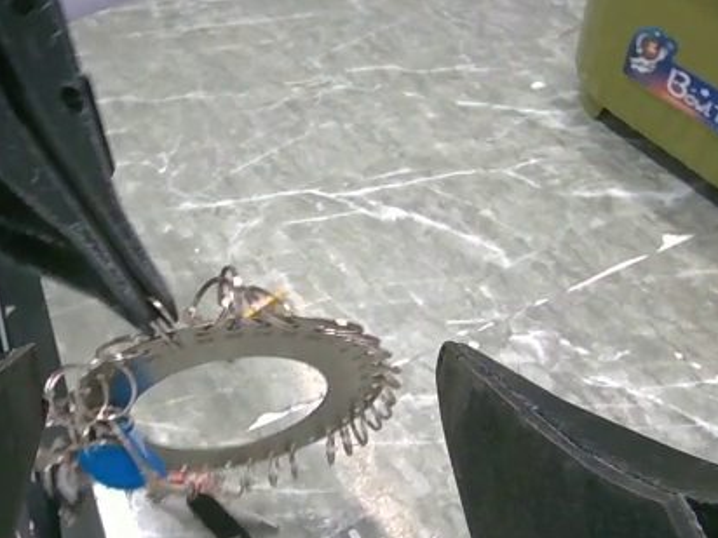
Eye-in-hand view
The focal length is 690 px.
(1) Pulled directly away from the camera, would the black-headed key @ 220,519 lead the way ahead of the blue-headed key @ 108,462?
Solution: yes
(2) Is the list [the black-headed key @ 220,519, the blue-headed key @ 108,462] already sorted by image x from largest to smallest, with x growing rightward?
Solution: yes
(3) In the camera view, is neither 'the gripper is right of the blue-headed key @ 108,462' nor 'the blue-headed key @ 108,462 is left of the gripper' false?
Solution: yes
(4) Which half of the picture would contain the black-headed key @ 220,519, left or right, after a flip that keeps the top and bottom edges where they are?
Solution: right
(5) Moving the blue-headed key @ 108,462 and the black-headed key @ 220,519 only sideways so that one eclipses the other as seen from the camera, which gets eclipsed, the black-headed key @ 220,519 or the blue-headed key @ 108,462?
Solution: the black-headed key
